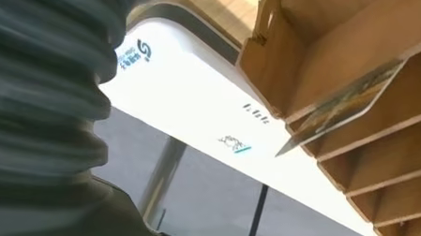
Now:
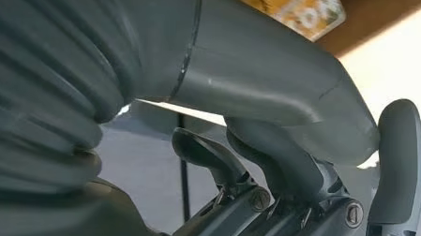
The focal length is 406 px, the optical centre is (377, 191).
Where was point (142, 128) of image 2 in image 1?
hidden
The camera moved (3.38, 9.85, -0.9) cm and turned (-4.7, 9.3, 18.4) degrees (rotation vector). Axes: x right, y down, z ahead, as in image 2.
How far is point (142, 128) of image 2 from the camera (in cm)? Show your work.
Match in image 1: hidden, so can't triangulate
Estimated depth ≈ 164.7 cm
